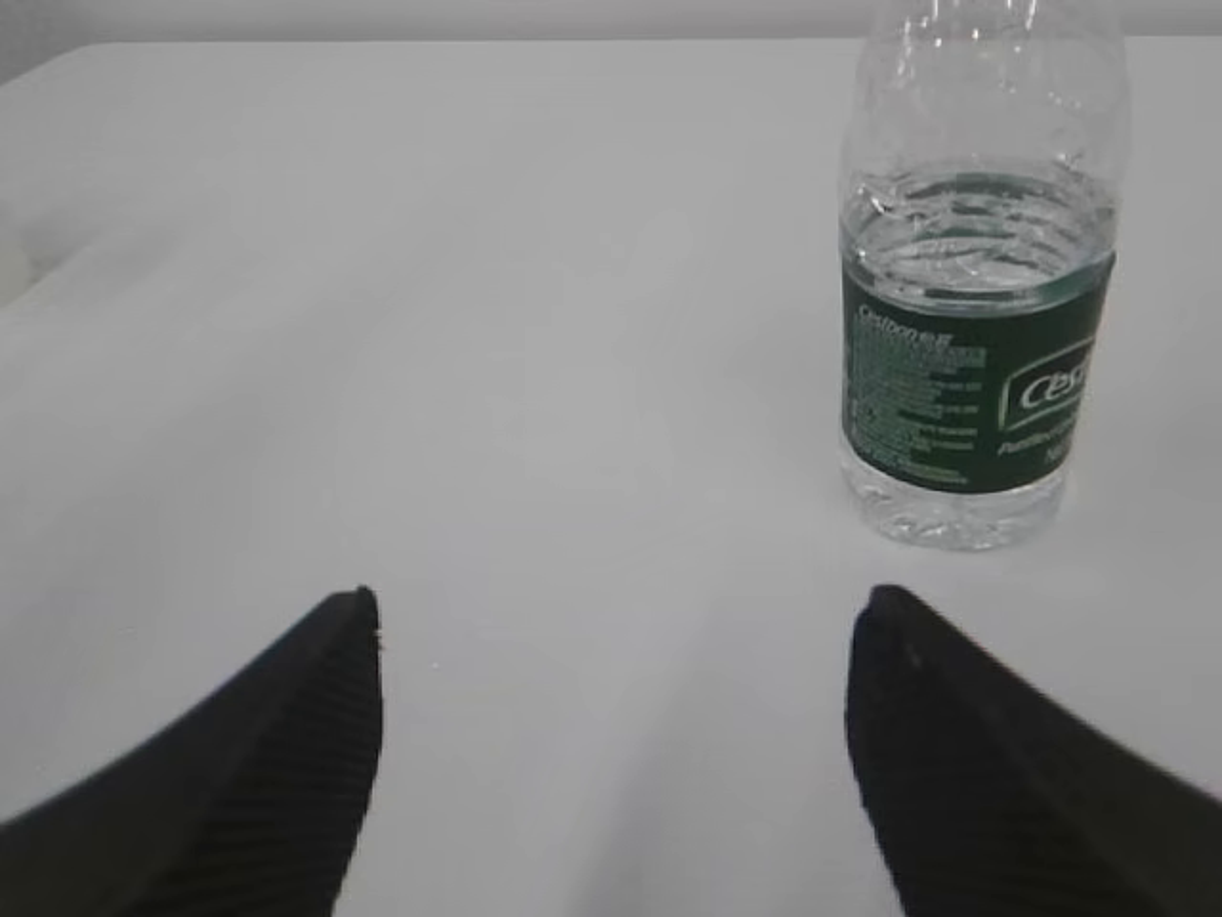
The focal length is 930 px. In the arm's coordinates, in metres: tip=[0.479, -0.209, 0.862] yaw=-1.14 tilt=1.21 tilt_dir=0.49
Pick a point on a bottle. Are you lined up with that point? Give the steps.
Bottle: pixel (976, 327)
Spot straight below the gripper: (678, 904)
Error right in the picture ≈ 0.077 m
Error up in the picture ≈ 0.089 m
Picture right, in the arm's axes = (cos(yaw), sin(yaw)) = (cos(-1.14), sin(-1.14)) = (0.418, -0.909)
Picture up, in the arm's axes = (-sin(yaw), cos(yaw)) = (0.909, 0.418)
Move = error right * picture right + error up * picture up = 0.077 * (0.418, -0.909) + 0.089 * (0.909, 0.418) = (0.113, -0.033) m
Target = tip + move = (0.479, -0.209) + (0.113, -0.033) = (0.592, -0.242) m
Distance to move = sqrt(0.113^2 + (-0.033)^2) = 0.118 m
Lined up (within 0.02 m)? 0.118 >= 0.02, so no
